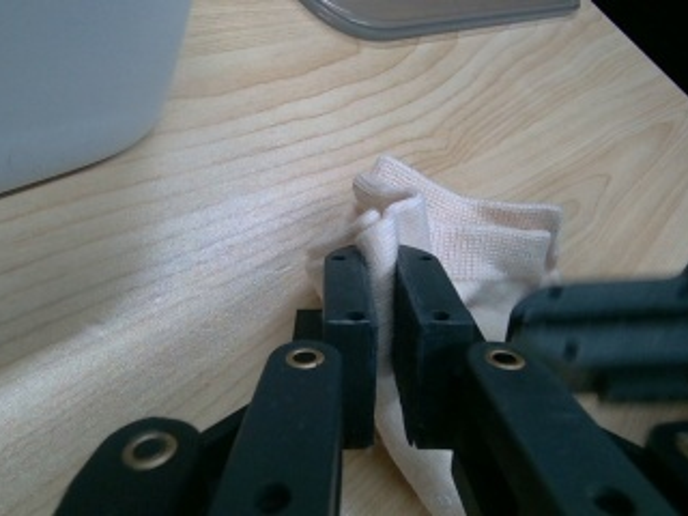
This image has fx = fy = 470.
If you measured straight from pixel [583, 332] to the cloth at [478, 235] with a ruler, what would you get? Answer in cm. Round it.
6 centimeters
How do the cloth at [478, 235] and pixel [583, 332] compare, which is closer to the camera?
pixel [583, 332]
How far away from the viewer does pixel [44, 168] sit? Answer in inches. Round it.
5 inches
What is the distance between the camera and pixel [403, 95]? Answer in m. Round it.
0.22 meters
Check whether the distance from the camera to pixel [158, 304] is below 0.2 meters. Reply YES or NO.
YES
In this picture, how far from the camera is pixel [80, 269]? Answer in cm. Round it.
12 centimeters
